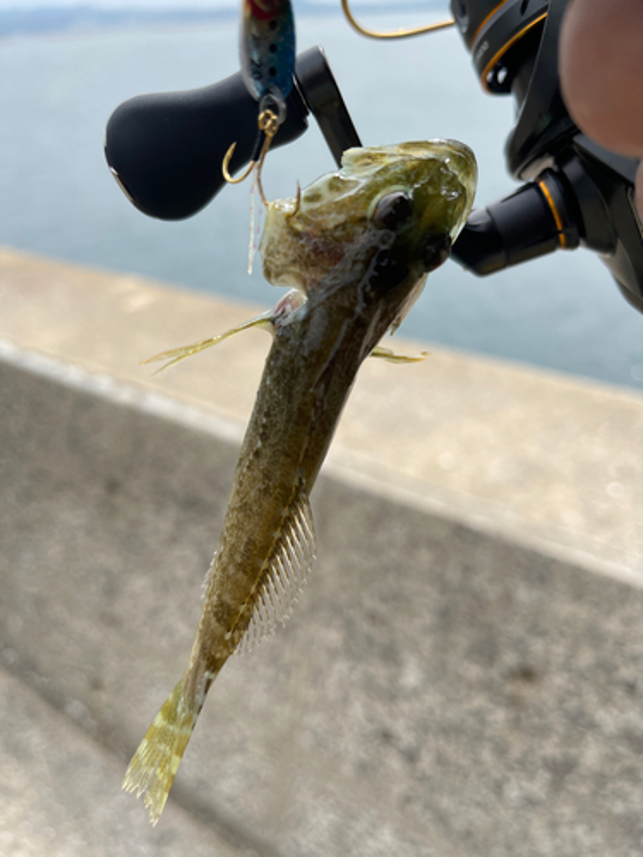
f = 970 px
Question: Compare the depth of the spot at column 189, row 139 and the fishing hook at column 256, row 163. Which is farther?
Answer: spot at column 189, row 139

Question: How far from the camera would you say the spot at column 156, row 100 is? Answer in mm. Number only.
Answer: 203

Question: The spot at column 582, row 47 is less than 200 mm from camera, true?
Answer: yes

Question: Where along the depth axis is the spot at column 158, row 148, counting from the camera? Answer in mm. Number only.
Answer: 200

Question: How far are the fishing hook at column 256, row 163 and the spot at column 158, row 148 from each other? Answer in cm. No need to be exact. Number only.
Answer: 3

